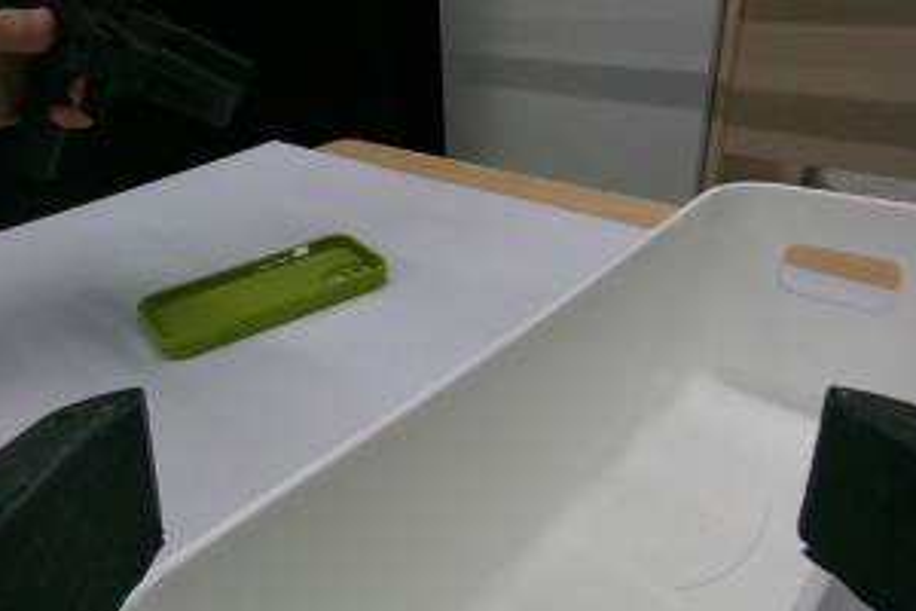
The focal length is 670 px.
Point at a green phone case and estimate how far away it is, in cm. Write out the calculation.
Location: (209, 313)
Edges: (146, 332), (378, 255)
Apparent span = √((378 - 146)² + (332 - 255)²) = 244 px
True span ≈ 15.5 cm
Depth = focal length × true span / apparent span = 670 × 15.5 / 244 = 42.6 cm
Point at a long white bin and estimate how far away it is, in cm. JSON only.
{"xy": [523, 569], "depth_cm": 23.3}
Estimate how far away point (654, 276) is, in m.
0.243
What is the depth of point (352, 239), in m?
0.472
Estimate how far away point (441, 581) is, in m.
0.206
